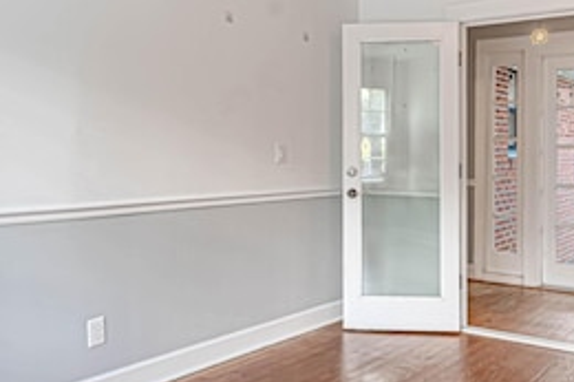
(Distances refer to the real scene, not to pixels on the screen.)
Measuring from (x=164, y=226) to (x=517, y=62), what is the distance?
12.6ft

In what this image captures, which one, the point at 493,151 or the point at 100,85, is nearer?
the point at 100,85

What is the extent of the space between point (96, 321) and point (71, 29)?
1335 millimetres

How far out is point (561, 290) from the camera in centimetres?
566

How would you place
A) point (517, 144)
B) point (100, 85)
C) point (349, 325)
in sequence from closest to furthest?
point (100, 85)
point (349, 325)
point (517, 144)

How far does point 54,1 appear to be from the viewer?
2918 mm

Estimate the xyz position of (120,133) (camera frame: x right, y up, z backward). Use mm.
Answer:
(-792, 279, -3227)

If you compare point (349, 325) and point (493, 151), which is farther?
point (493, 151)

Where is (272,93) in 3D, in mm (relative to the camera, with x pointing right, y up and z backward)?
(-82, 603, -4098)

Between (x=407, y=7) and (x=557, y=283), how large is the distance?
2.81 meters

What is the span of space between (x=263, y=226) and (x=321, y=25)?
4.72ft

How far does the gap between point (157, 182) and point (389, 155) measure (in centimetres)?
174

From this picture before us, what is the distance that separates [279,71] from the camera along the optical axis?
414 cm

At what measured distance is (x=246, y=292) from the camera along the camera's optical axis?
397 centimetres

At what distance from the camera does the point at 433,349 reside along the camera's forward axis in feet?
13.2

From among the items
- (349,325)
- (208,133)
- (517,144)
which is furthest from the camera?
(517,144)

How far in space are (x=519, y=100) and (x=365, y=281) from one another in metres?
2.54

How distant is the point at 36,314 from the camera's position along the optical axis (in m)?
2.93

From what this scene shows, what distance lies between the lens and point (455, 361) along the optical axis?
12.4ft

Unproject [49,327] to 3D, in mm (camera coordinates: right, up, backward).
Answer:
(-1028, -592, -2986)

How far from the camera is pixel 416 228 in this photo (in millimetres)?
4476

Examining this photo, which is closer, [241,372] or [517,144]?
[241,372]

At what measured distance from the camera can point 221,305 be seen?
382cm
